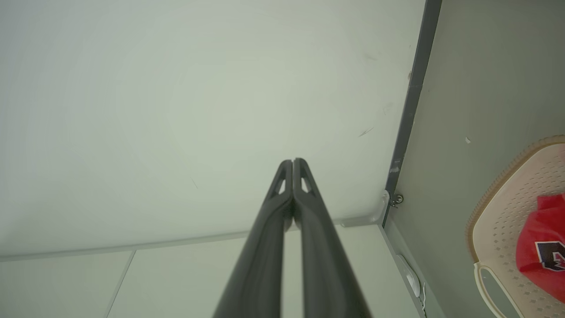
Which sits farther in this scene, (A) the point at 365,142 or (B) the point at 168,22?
(A) the point at 365,142

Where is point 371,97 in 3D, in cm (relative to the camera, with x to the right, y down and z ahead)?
(29.2, -19.6, 72.9)

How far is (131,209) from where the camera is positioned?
0.924 m

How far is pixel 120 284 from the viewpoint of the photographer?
0.887 meters

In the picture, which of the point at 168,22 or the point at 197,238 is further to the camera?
the point at 197,238

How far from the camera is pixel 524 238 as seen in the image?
0.342 meters

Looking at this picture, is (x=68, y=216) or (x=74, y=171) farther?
(x=68, y=216)

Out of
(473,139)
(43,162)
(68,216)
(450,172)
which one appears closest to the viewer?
(473,139)

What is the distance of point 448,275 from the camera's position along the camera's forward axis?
70.1 cm

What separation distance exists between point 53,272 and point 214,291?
2.584ft

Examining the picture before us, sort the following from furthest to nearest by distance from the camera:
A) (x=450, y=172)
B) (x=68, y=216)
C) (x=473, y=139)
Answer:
(x=68, y=216), (x=450, y=172), (x=473, y=139)

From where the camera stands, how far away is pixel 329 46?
2.054 ft

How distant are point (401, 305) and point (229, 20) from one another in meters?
1.080

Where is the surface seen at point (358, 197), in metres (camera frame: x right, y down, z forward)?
(0.348, 0.188, 1.011)

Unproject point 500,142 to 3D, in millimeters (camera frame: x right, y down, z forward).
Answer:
(484, -31, 472)

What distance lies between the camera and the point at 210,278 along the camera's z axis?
35.06 inches

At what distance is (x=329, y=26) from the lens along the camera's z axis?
1.949ft

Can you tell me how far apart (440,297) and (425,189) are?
38.9cm

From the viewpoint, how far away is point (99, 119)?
2.229 feet

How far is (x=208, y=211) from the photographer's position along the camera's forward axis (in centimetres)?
97.3

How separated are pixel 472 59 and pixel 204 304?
1135mm

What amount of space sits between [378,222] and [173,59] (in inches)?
41.14

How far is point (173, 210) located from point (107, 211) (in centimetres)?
28.1
